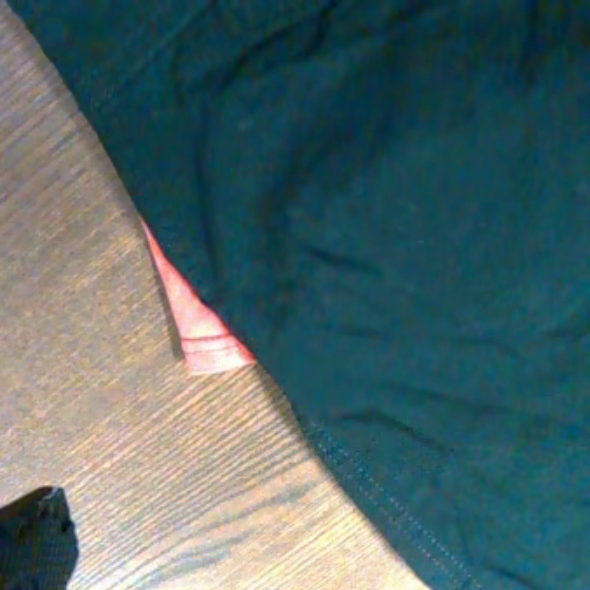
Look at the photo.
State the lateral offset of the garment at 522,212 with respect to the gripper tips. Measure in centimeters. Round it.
8 right
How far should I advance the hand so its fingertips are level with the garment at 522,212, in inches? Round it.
6
